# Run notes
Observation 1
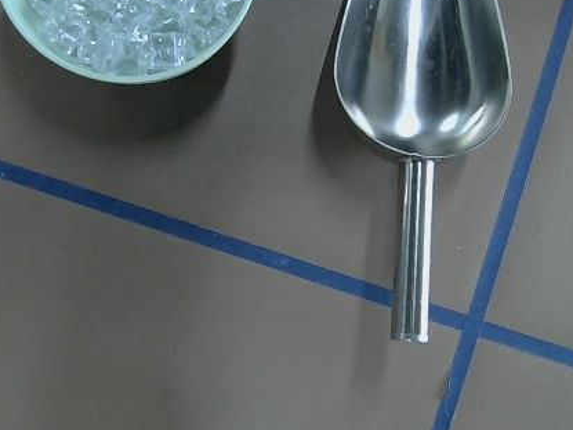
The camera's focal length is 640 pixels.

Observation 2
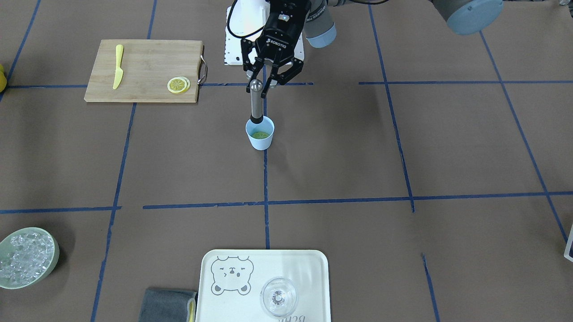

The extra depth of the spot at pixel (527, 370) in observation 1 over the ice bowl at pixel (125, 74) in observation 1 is 5.4 cm.
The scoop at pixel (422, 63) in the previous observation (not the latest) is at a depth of 35.9 cm.
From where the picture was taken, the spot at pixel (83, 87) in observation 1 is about 37.1 cm away.
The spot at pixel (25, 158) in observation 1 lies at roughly 36.6 cm from the camera.
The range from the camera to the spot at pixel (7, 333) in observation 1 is 36.1 cm.
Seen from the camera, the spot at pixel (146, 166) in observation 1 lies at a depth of 37.1 cm.
